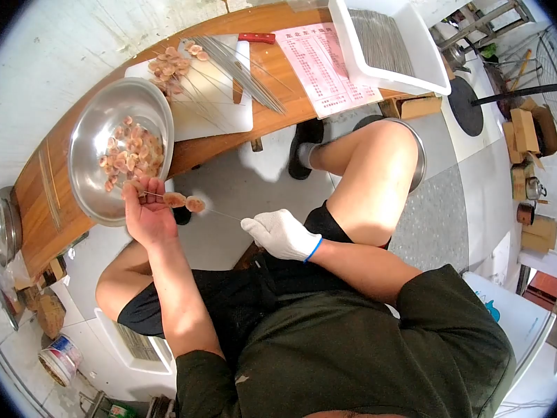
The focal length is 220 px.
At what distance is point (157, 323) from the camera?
1.119ft

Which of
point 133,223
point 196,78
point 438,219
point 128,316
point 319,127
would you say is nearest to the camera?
point 133,223

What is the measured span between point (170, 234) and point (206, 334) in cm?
17.7

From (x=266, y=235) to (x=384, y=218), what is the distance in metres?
0.22

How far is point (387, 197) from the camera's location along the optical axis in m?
0.35

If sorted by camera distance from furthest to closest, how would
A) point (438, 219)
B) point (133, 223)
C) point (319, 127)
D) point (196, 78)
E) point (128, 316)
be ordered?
1. point (438, 219)
2. point (319, 127)
3. point (196, 78)
4. point (128, 316)
5. point (133, 223)

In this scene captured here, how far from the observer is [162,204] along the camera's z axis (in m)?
0.33

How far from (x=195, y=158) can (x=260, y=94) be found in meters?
0.22

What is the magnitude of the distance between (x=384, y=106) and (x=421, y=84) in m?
0.43

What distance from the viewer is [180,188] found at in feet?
2.56

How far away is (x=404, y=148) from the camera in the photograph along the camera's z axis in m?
0.32

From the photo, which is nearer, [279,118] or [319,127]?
[279,118]

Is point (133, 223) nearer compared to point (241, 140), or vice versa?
point (133, 223)

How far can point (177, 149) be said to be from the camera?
18.33 inches

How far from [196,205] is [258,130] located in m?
0.24

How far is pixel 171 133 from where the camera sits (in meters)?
0.35

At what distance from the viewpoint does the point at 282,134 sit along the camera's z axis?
77.4cm

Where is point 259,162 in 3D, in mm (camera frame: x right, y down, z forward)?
(-69, -170, 773)

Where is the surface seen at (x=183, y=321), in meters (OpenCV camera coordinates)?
(-0.152, 0.176, 0.280)

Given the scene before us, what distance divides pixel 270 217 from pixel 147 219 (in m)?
0.21

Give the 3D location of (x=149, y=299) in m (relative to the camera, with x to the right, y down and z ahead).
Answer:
(-0.267, 0.183, 0.355)

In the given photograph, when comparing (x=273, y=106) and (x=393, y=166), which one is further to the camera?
(x=273, y=106)

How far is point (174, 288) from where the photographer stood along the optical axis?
11.34 inches
